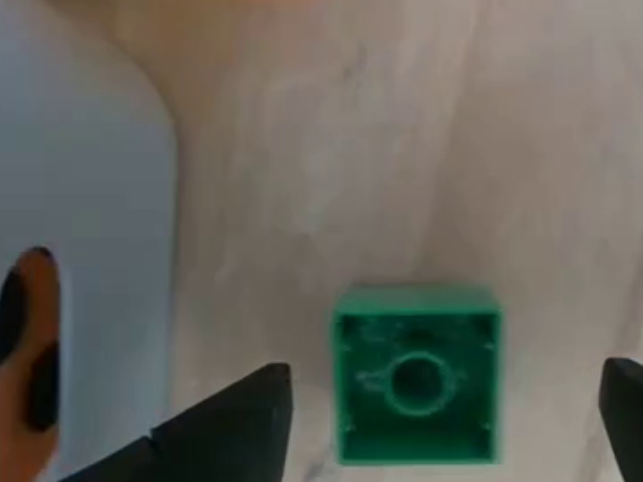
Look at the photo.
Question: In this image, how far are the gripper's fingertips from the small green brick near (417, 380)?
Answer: 0.6 centimeters

